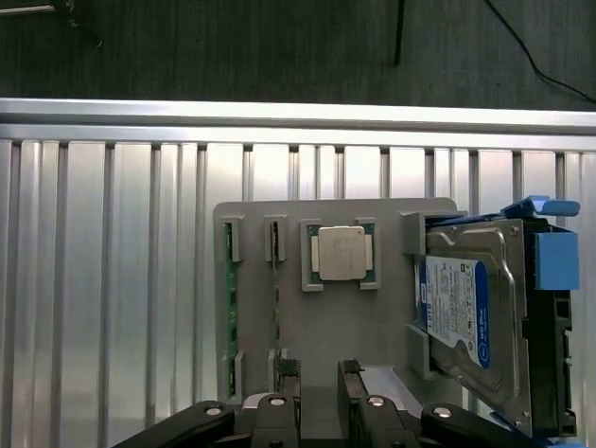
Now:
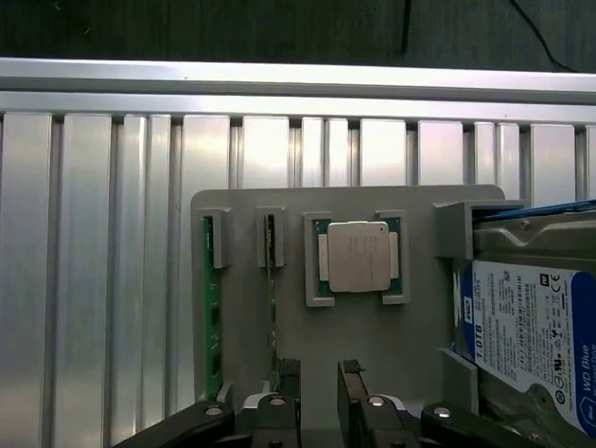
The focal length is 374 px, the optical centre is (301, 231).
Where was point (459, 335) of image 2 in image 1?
[418, 313]
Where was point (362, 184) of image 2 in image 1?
[346, 196]
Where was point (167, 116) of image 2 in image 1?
[194, 144]
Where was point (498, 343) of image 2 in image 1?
[440, 315]
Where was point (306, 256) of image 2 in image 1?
[301, 252]
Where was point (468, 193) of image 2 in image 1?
[427, 204]
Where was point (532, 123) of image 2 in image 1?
[479, 149]
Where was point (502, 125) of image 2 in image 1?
[456, 151]
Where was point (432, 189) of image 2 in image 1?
[399, 201]
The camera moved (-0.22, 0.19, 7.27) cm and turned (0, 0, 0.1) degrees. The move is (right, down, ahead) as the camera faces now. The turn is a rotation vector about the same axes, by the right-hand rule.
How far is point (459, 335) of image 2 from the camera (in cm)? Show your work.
In image 1: (418, 313)
Lens distortion: small
Corrected for the turn = (418, 313) rotated by (0, 0, -0.1) degrees = (418, 313)
Disparity in x = 418 - 459 = -41 px
Pixels from centre = 418 - 301 = 117 px
Depth = (focal length · move right - pixels from centre · move ahead) / disparity = (374 · (-0.22) - 117 · 7.27) / (-41) = (-82.28 - 850.59) / (-41) = -932.87 / (-41) = 22.8 cm
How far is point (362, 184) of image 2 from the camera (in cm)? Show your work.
In image 1: (346, 196)
Lens distortion: small
Corrected for the turn = (346, 196) rotated by (0, 0, -0.1) degrees = (346, 196)
Disparity in x = 346 - 362 = -16 px
Pixels from centre = 346 - 301 = 45 px
Depth = (focal length · move right - pixels from centre · move ahead) / disparity = (374 · (-0.22) - 45 · 7.27) / (-16) = (-82.28 - 327.15) / (-16) = -409.43 / (-16) = 25.6 cm
